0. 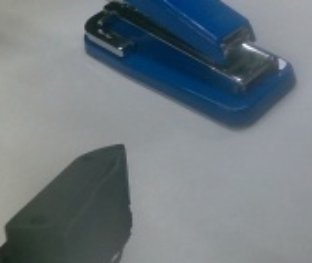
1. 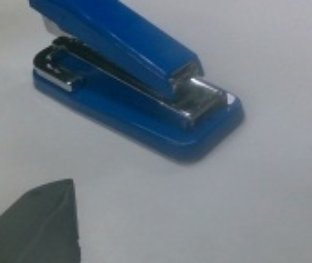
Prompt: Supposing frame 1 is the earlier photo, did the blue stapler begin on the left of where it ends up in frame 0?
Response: yes

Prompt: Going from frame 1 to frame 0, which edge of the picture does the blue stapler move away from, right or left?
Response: left

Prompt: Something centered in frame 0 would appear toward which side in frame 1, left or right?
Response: left

